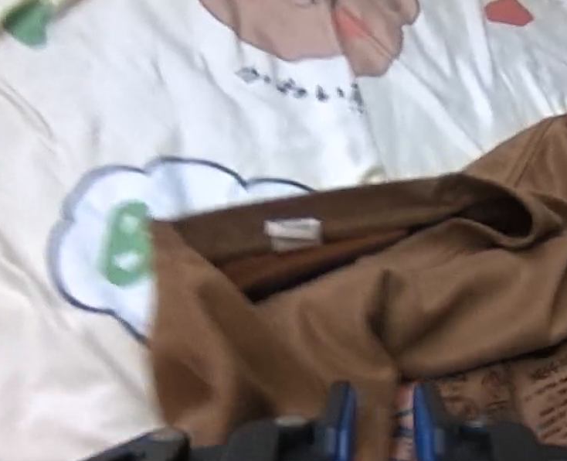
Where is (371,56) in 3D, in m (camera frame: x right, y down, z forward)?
(0.065, -0.134, 0.425)

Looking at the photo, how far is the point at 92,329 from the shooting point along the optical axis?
0.245m

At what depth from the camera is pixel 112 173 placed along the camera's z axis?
0.309 meters

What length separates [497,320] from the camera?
0.266 metres

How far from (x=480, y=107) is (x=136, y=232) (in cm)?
28.6

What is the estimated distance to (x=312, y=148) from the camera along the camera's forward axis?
351 mm

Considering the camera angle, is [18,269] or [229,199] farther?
[229,199]

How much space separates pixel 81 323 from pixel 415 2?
1.373 ft

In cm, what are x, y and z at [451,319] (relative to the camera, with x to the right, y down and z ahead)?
(7.9, 4.2, 26.1)

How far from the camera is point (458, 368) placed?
25.6 cm

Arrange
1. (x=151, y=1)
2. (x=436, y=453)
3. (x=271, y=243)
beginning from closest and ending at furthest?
(x=436, y=453) < (x=271, y=243) < (x=151, y=1)

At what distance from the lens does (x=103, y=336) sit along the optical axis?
24.4 cm

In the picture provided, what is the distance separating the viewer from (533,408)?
0.861 ft

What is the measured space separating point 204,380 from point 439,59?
1.141 feet

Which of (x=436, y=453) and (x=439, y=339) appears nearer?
(x=436, y=453)

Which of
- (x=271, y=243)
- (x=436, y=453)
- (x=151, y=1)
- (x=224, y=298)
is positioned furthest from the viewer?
(x=151, y=1)

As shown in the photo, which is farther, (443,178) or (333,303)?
(443,178)

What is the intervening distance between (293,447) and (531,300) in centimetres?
21.9

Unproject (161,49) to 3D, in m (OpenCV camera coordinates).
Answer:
(-0.088, -0.124, 0.379)

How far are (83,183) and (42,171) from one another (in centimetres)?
2.7

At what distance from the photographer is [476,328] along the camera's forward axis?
26.3cm

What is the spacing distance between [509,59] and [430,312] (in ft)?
1.104

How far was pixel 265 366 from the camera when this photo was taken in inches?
9.04
